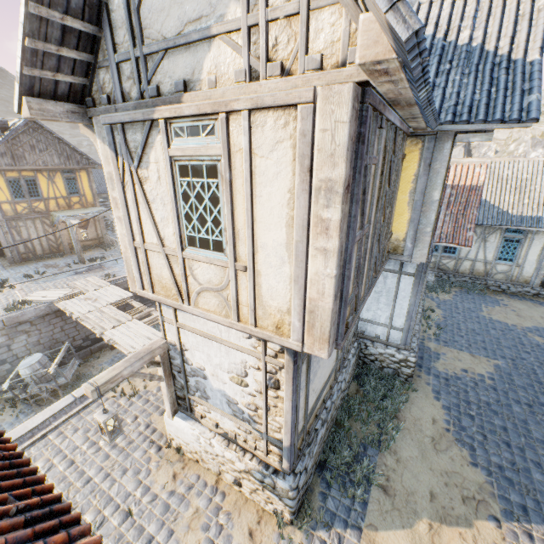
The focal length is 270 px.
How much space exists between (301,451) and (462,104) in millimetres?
7493

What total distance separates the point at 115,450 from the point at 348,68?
28.0ft

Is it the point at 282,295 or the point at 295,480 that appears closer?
the point at 282,295

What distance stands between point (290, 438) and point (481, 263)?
594 inches

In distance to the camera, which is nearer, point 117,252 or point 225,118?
point 225,118

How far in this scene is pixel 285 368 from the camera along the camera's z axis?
416 cm

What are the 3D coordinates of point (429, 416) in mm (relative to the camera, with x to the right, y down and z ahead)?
(4250, 3884, 7332)

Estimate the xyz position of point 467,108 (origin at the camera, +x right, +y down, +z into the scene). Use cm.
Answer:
(377, -315, 523)

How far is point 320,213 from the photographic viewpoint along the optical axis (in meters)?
2.91

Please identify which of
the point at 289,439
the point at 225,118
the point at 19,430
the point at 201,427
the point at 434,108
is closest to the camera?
the point at 225,118

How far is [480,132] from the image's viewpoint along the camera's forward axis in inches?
343

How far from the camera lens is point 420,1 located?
6.69m

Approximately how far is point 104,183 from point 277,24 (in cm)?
3544

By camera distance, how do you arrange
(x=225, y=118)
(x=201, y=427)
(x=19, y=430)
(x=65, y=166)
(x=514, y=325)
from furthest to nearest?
(x=65, y=166) → (x=514, y=325) → (x=19, y=430) → (x=201, y=427) → (x=225, y=118)

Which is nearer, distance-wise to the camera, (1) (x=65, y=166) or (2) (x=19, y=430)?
(2) (x=19, y=430)

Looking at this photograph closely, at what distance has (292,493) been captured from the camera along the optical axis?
482cm

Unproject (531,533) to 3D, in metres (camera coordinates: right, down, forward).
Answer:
(4.80, 4.83, 5.02)

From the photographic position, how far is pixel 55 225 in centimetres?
1900

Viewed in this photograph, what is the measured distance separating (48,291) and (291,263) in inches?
637

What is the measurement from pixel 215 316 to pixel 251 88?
3.05m

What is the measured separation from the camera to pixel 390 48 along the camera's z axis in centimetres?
161

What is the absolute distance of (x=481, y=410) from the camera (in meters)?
7.50

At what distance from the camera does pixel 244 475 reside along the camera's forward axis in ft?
17.6
